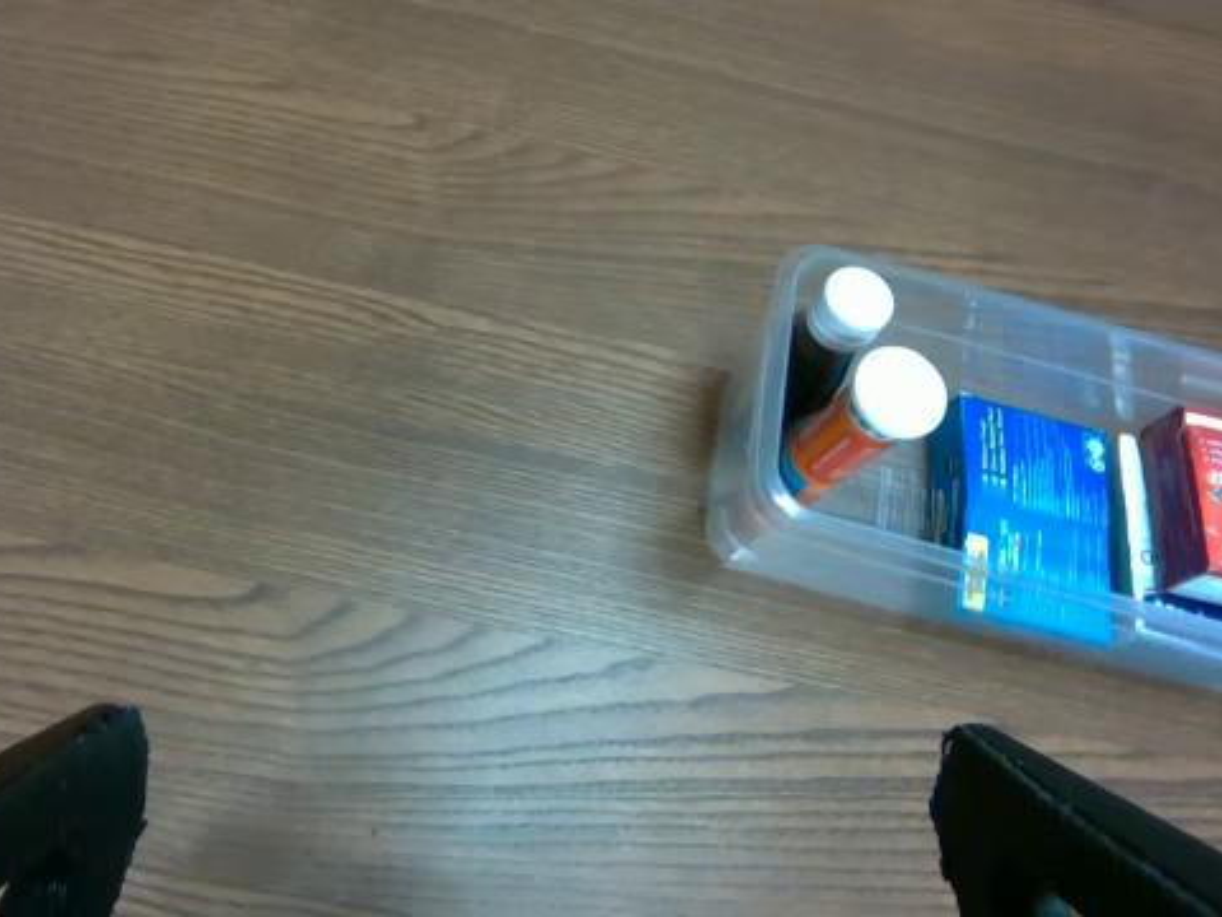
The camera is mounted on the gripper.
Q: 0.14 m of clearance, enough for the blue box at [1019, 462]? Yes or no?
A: yes
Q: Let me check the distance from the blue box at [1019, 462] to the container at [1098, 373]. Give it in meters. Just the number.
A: 0.054
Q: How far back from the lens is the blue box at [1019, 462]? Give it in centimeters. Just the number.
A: 41.2
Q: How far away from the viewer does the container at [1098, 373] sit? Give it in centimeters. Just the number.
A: 39.2
